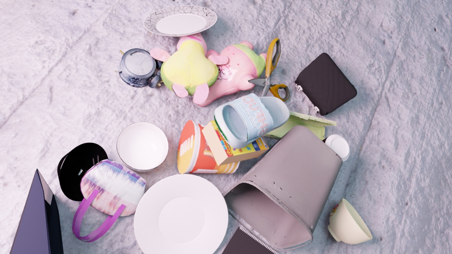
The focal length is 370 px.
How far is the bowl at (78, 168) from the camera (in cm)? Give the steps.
Edge pixels: (97, 144), (65, 195)
True span ≈ 12.8 cm
Span in pixels = √((97 − 65)² + (195 − 144)²) = 60 px
Depth = focal length × true span / span in pixels = 370 × 12.8 / 60 = 78.9 cm
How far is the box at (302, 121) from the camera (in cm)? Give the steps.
Edge pixels: (264, 136), (336, 122)
True span ≈ 19.6 cm
Span in pixels = √((336 − 264)² + (136 − 122)²) = 73 px
Depth = focal length × true span / span in pixels = 370 × 19.6 / 73 = 99.3 cm
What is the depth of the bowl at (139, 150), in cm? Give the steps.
Edge pixels: (116, 147), (168, 147)
True span ≈ 11.9 cm
Span in pixels = 168 − 116 = 52 px
Depth = focal length × true span / span in pixels = 370 × 11.9 / 52 = 84.7 cm
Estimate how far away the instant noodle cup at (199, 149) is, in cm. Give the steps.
Edge pixels: (177, 161), (239, 161)
True span ≈ 14.7 cm
Span in pixels = 239 − 177 = 62 px
Depth = focal length × true span / span in pixels = 370 × 14.7 / 62 = 87.7 cm
